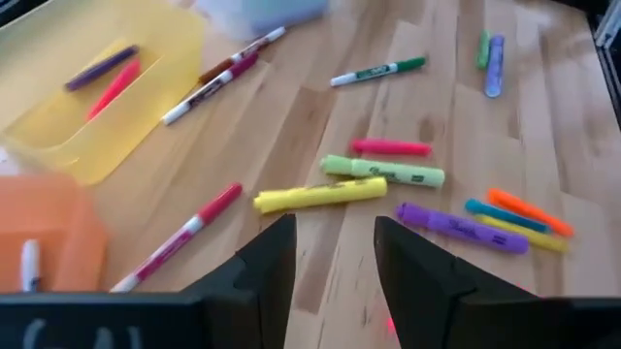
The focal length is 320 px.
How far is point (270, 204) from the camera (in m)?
0.268
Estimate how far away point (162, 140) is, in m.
0.300
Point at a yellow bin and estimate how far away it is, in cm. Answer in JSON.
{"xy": [74, 30], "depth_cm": 30.9}
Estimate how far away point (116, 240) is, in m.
0.248
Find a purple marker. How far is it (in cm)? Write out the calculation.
Pixel: (449, 224)
Opposite edges: (396, 211), (528, 246)
Size in the image = √((528 − 396)² + (246 − 211)²) = 137 px
Physical size ≈ 12.2 cm
Depth = focal length × physical size / size in the image = 320 × 12.2 / 137 = 28.5 cm
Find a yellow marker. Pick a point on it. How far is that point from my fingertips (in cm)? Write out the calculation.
Where the fingertips would meet: pixel (342, 233), depth ≈ 11.0 cm
Yellow marker: pixel (367, 188), depth ≈ 28.6 cm
Ahead = object depth − fingertip depth = 28.6 − 11.0 = 17.6 cm
Right of the fingertips ≈ 3.9 cm
Down from the fingertips ≈ -1.0 cm
Distance = √(ahead² + right² + down²) = √(17.6² + 3.9² + (-1.0)²) = 18.1 cm
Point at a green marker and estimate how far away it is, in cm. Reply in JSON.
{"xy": [404, 66], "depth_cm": 39.4}
